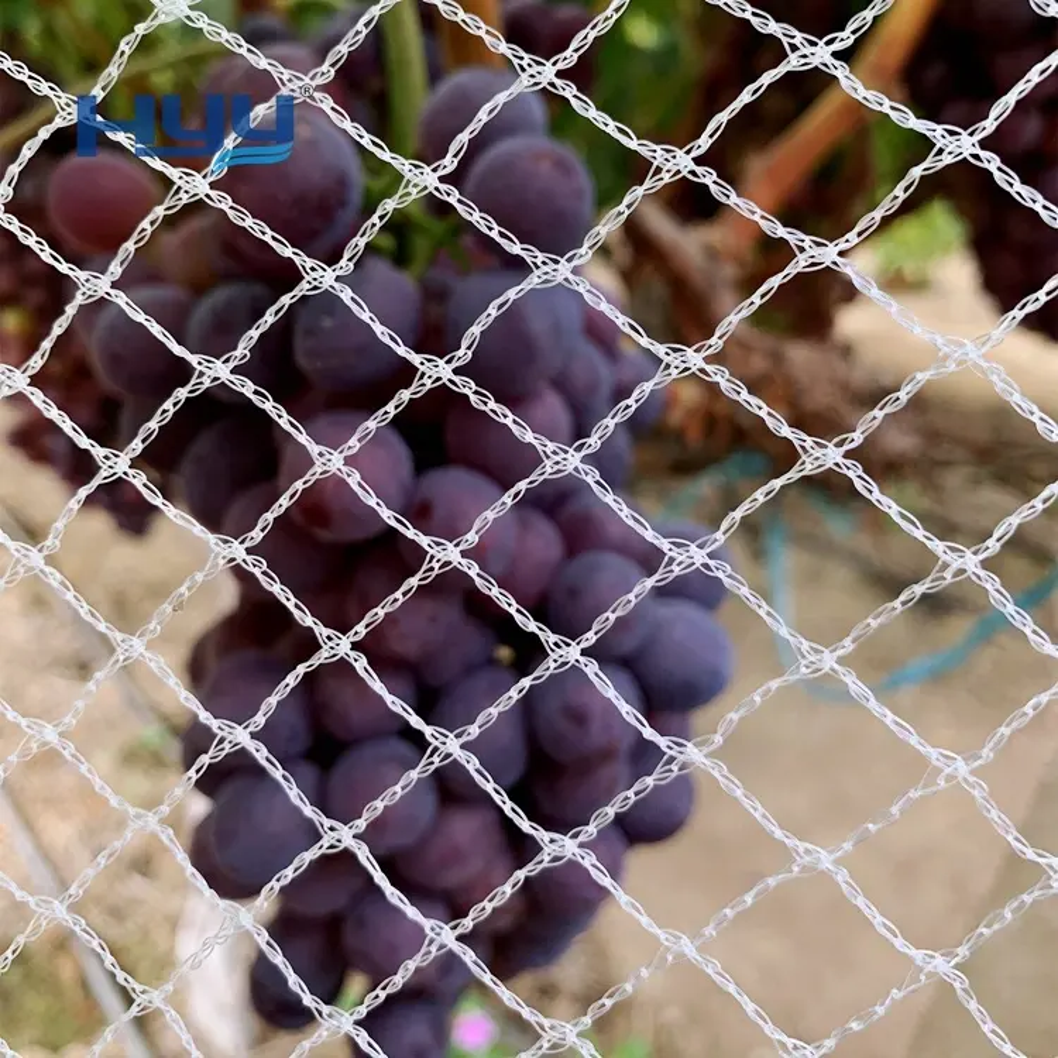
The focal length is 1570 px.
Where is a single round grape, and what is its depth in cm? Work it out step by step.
Location: (298, 198)
Endpoints: (246, 268), (344, 133)
Size in pixels = sqrt((344 - 246)**2 + (268 - 133)**2) = 167 px
True size ~ 2.4 cm
Distance = focal length * true size / size in pixels = 1570 * 2.4 / 167 = 22.6 cm
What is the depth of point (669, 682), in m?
0.24
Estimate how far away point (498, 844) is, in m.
0.24
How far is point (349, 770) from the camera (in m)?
0.23
